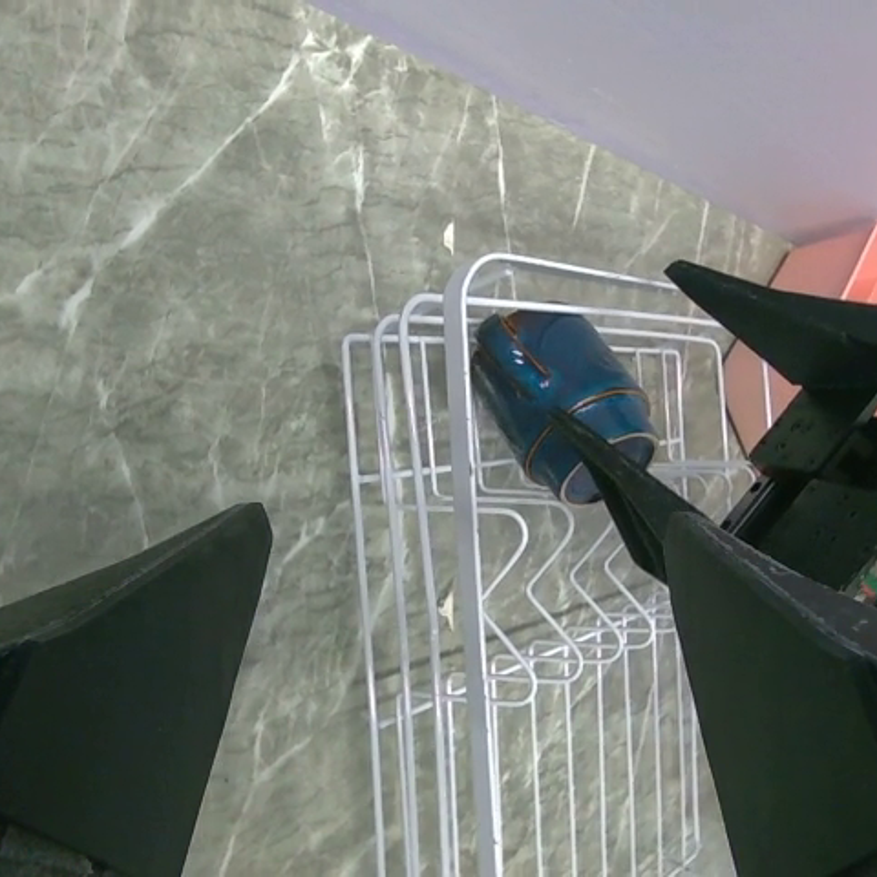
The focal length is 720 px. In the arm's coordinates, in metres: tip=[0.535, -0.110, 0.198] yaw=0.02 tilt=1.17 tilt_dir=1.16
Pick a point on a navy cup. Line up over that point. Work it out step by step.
Navy cup: pixel (538, 360)
Spot straight below the gripper: (153, 520)
Offset right in the image ~ 0.123 m
Offset up in the image ~ 0.071 m
Image right, in the arm's axes = (cos(yaw), sin(yaw)) = (cos(0.02), sin(0.02)) = (1.000, 0.020)
Image up, in the arm's axes = (-sin(yaw), cos(yaw)) = (-0.020, 1.000)
Move = offset right * image right + offset up * image up = 0.123 * (1.000, 0.020) + 0.071 * (-0.020, 1.000) = (0.122, 0.073) m
New position = tip + move = (0.535, -0.110) + (0.122, 0.073) = (0.657, -0.037) m
Length of the move = sqrt(0.122**2 + 0.073**2) = 0.142 m
Lined up before the move (within 0.02 m)? 0.142 >= 0.02, so no
